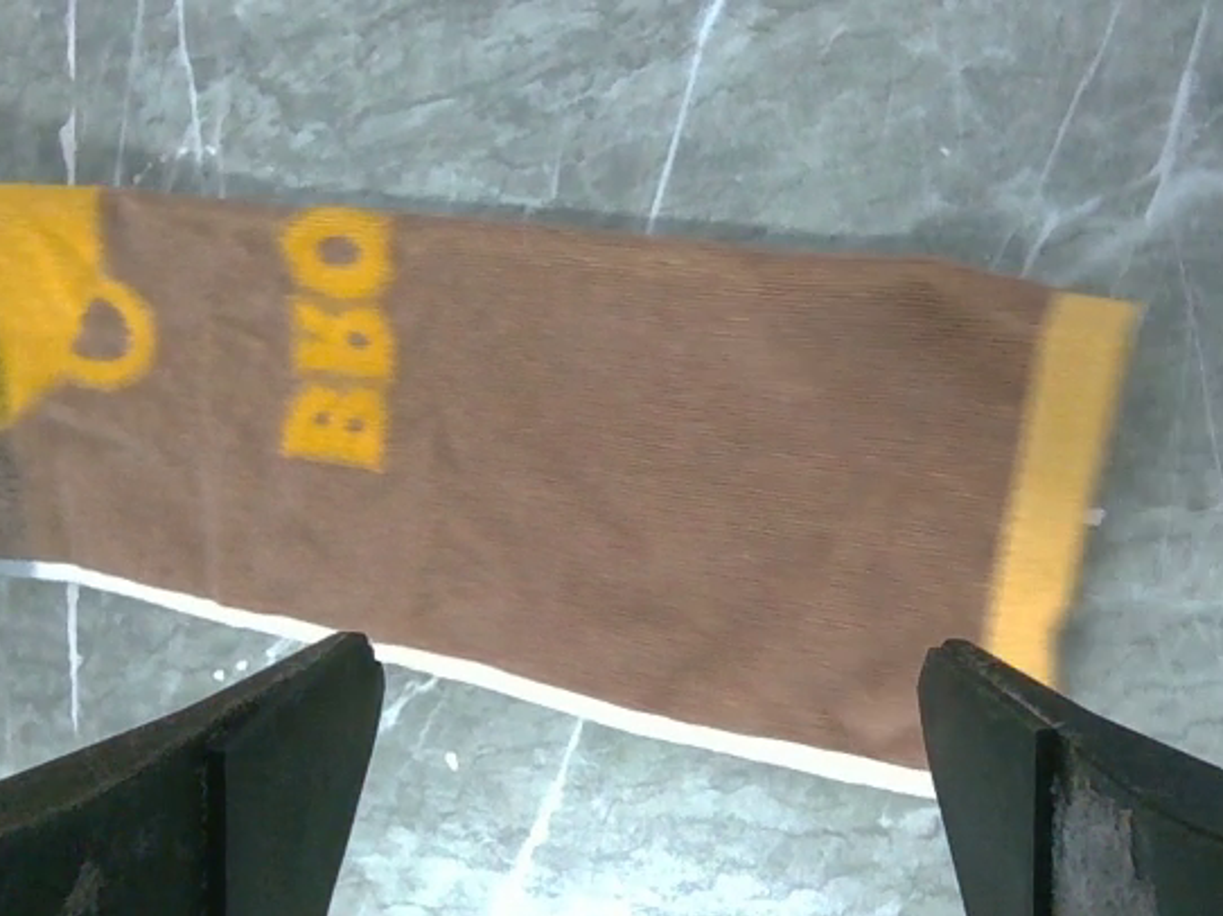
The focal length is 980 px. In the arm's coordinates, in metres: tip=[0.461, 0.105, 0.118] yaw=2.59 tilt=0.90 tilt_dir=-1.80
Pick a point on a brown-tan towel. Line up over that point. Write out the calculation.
Brown-tan towel: pixel (657, 472)
Going straight down, the gripper lands at: (819, 598)
Error right in the picture: about -0.045 m
Error up in the picture: about 0.032 m
Picture right, in the arm's axes = (cos(yaw), sin(yaw)) = (cos(2.59), sin(2.59)) = (-0.852, 0.524)
Picture up, in the arm's axes = (-sin(yaw), cos(yaw)) = (-0.524, -0.852)
Move = error right * picture right + error up * picture up = -0.045 * (-0.852, 0.524) + 0.032 * (-0.524, -0.852) = (0.022, -0.051) m
Target = tip + move = (0.461, 0.105) + (0.022, -0.051) = (0.483, 0.054) m
Distance to move = sqrt(0.022^2 + (-0.051)^2) = 0.056 m
Lined up to begin with (within 0.02 m)? 0.056 >= 0.02, so no
